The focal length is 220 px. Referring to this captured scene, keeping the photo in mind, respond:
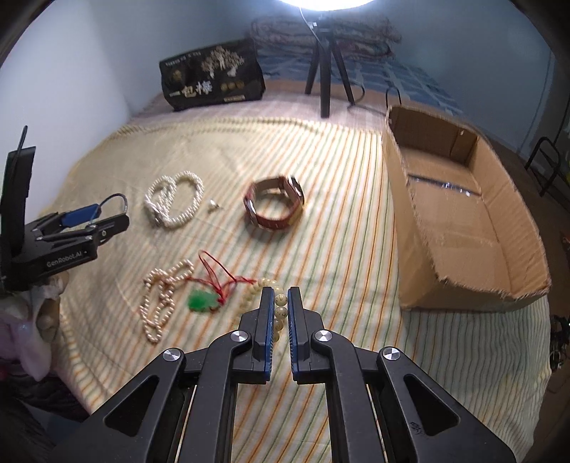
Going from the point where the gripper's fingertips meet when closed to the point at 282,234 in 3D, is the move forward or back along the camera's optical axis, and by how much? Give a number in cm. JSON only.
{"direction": "forward", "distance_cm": 7.4}

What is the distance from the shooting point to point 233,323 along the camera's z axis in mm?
161

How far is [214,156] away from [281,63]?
2.378 feet

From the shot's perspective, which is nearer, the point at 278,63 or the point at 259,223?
the point at 259,223

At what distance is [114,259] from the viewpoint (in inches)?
8.02

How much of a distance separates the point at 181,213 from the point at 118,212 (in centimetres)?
11.5

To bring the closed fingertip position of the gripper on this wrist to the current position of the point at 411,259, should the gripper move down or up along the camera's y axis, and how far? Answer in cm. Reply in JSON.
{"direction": "up", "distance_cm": 2.0}

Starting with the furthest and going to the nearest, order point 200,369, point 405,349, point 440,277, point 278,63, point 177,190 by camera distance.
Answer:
point 278,63 → point 177,190 → point 405,349 → point 440,277 → point 200,369

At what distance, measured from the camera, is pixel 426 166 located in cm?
24.0

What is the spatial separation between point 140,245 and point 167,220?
0.043 meters

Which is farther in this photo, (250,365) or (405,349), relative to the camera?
(405,349)

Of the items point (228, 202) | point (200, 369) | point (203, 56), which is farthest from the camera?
point (203, 56)

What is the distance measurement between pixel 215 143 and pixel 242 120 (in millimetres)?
69

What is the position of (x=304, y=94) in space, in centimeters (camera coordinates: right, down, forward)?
(5.4, -31.4, 41.1)

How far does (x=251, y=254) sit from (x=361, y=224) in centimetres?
10.8

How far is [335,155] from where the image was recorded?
0.265 m

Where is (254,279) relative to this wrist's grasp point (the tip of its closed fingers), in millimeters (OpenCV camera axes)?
(-23, -1, 51)

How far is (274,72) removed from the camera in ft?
1.916

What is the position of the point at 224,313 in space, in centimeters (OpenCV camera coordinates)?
(-4.5, 6.2, 16.6)

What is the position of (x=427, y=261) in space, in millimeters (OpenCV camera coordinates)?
(89, 15, 110)

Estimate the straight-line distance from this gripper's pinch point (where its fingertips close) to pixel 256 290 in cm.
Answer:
5.1

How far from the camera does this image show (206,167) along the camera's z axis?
275 mm

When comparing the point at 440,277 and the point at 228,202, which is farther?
the point at 228,202

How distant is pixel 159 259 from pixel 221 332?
0.102 metres

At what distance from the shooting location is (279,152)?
0.277 meters

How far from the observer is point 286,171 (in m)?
0.254

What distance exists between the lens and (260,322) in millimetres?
88
